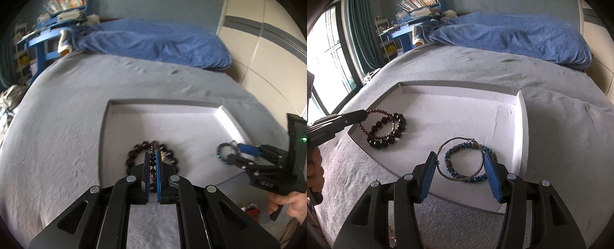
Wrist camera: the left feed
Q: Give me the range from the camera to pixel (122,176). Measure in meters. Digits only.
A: 0.152
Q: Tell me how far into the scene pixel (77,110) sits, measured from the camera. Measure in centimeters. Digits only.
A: 23.0
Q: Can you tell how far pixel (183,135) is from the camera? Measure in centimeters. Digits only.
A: 23.0
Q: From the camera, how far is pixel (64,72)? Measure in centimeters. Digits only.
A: 35.0
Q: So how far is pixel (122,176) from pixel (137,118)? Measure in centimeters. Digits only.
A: 12.5
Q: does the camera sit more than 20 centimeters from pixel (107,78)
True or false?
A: True
